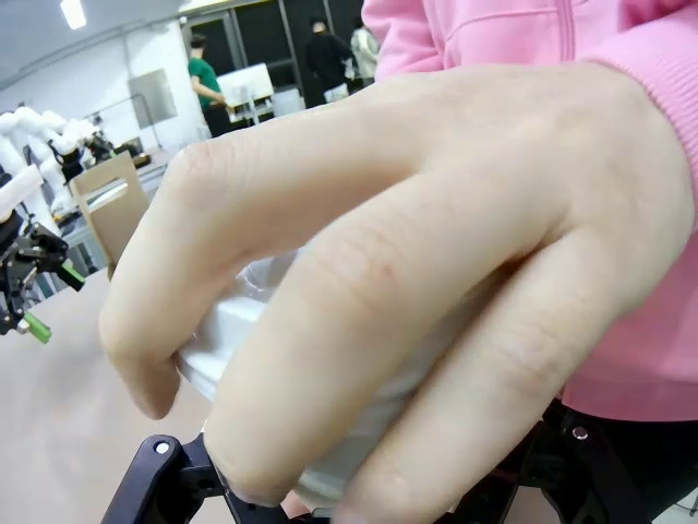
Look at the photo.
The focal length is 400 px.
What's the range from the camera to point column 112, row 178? The depth is 430 mm.
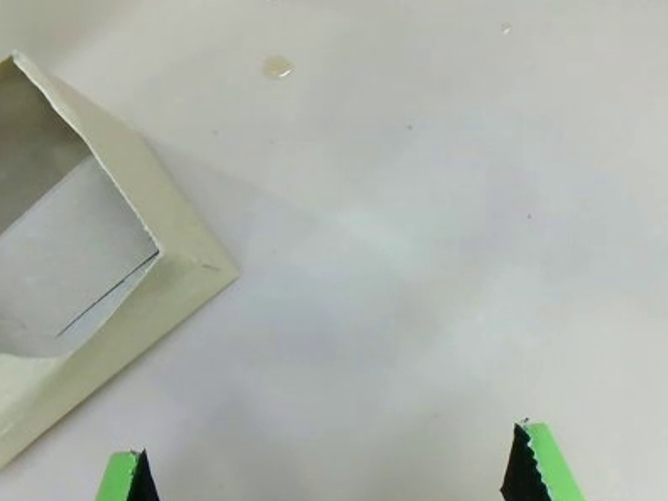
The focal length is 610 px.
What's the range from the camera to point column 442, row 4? The depth is 257 mm.
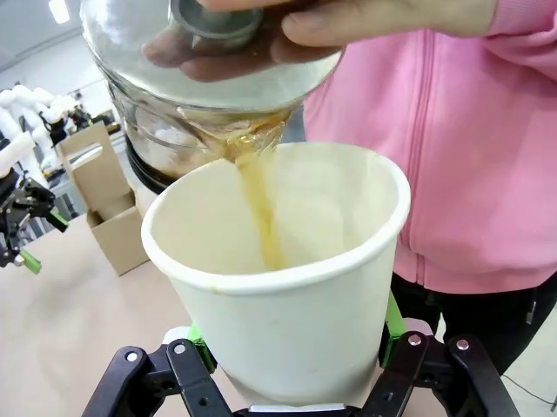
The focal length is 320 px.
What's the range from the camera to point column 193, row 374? The depth is 86 mm.
